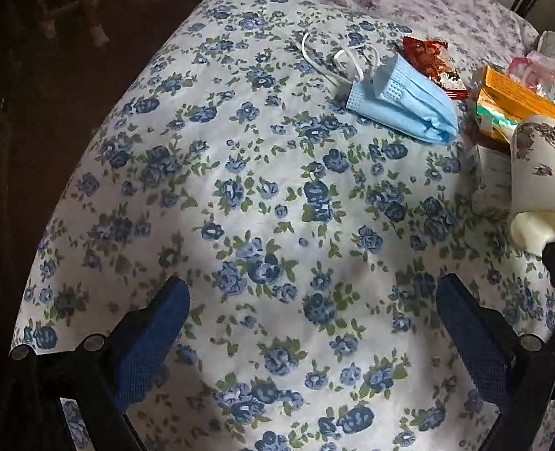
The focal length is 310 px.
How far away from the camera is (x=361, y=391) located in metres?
0.13

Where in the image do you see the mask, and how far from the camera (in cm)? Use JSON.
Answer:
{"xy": [406, 106], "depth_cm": 16.3}

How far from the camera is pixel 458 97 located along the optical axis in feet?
0.65

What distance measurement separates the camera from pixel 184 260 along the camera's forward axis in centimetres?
14.9

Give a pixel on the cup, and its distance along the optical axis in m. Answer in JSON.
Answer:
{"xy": [549, 183], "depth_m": 0.116}

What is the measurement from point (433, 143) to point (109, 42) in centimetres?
127.5

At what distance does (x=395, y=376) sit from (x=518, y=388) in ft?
0.30

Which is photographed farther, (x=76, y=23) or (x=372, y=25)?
(x=76, y=23)

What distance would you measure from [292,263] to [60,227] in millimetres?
139

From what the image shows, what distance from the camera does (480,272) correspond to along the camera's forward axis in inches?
5.96

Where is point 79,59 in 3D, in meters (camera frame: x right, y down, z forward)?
(-0.817, -0.619, 0.895)

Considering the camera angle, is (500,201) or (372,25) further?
(372,25)

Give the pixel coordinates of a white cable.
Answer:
(337,56)

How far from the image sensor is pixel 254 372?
131 mm

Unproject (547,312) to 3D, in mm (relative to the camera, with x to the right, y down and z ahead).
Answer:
(179, 66, 141)

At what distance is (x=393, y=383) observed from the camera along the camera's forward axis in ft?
0.42

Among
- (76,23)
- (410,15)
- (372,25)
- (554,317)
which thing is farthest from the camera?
(76,23)

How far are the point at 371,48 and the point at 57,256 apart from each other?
27.7 centimetres

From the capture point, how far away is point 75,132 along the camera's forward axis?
791 millimetres

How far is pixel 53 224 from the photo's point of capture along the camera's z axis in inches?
5.88
